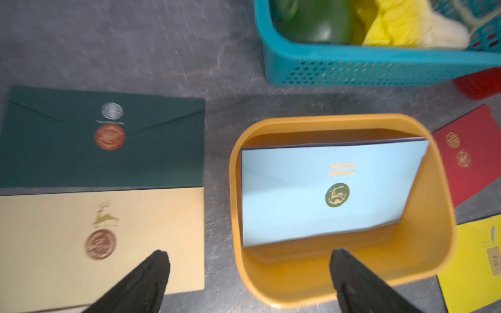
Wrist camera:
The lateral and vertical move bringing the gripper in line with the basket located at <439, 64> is 212 millimeters right and 86 millimeters up.
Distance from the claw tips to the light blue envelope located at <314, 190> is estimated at 121 millimeters.
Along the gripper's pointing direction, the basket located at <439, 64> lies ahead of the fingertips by 155 millimeters.
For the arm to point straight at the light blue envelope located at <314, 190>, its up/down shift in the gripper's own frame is 29 millimeters down.
